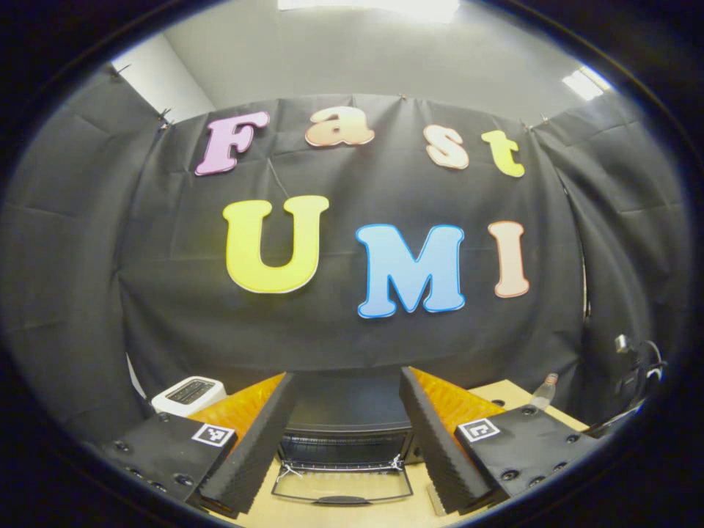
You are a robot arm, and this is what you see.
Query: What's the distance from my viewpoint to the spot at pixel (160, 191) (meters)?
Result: About 0.67 meters
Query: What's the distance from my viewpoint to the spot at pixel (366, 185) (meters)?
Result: About 0.73 meters
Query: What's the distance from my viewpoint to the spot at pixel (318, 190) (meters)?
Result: About 0.73 meters
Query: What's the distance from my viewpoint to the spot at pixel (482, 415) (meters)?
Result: About 0.07 meters
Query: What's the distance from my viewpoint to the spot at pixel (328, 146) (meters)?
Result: About 0.74 meters
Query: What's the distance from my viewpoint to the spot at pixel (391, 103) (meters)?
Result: About 0.77 meters
